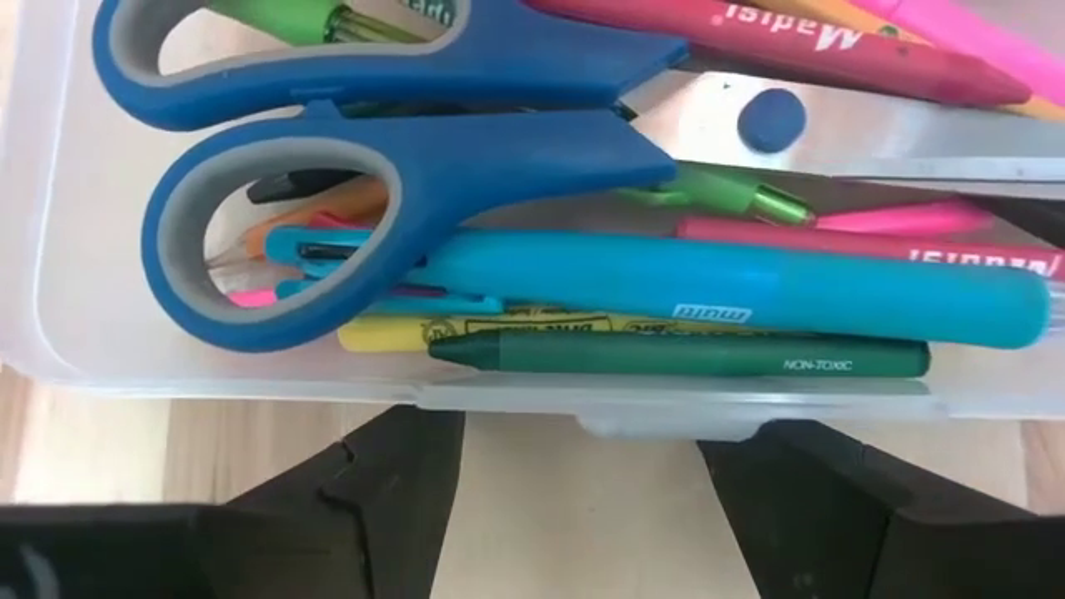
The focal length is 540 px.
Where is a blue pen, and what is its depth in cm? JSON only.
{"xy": [756, 285], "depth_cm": 7.7}
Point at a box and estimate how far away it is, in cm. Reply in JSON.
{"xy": [90, 338], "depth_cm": 11.9}
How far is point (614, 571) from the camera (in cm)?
10.6
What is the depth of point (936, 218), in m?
0.087
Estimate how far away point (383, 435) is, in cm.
7.7
